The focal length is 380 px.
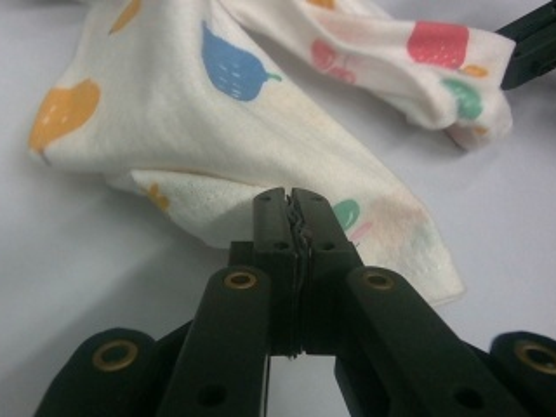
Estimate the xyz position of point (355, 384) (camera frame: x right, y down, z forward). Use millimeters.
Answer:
(14, 33, 72)

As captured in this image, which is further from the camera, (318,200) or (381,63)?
(381,63)

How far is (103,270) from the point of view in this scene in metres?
0.117

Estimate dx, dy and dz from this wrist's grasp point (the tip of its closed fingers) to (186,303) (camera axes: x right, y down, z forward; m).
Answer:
(-0.032, 0.024, 0.008)

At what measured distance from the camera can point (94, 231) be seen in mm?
121

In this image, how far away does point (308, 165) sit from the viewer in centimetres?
12.2

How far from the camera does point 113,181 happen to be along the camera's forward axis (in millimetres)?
112

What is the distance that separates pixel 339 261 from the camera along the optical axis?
3.16 inches

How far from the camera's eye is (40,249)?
0.368ft

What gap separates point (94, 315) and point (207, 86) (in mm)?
77

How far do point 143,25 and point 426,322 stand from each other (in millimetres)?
118

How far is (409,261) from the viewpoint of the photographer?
5.55 inches

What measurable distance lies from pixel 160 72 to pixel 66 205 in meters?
0.055

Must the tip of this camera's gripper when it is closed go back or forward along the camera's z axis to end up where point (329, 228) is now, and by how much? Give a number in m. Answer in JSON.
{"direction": "back", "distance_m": 0.024}

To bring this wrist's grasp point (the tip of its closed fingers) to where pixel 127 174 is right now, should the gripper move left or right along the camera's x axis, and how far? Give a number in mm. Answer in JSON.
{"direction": "left", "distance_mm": 47}

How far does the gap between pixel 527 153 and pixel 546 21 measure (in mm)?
72

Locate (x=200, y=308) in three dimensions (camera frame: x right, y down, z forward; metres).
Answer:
(-0.014, 0.017, 0.065)

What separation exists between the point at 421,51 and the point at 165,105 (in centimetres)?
13.5

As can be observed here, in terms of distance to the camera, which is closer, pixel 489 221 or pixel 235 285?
pixel 235 285

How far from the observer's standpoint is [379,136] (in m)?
0.191

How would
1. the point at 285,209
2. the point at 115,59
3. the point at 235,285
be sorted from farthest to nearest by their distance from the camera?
the point at 115,59
the point at 285,209
the point at 235,285

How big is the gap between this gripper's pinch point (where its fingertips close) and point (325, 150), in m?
0.039

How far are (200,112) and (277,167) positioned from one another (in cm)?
2.8

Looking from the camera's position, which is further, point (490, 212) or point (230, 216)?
point (490, 212)

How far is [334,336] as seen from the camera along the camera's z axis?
81mm

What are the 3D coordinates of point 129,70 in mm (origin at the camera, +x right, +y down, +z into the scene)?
(-46, -43, 114)

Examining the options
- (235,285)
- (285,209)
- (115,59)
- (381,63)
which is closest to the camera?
(235,285)
